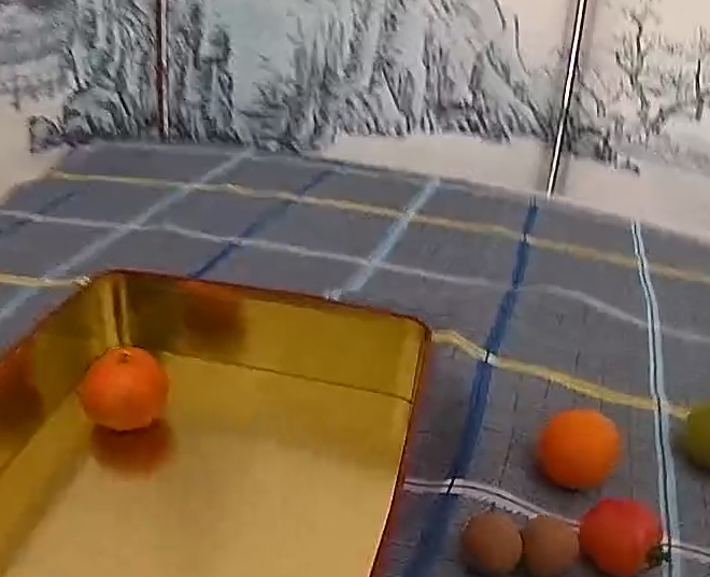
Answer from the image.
depth at the gold tin tray located at [202, 549]	24 centimetres
proximity winner the point at [469, 434] vs the point at [625, 340]	the point at [469, 434]
distance camera to the point at [254, 61]	78 centimetres
camera depth of the point at [384, 121]	80 centimetres
depth of the point at [375, 58]	77 centimetres
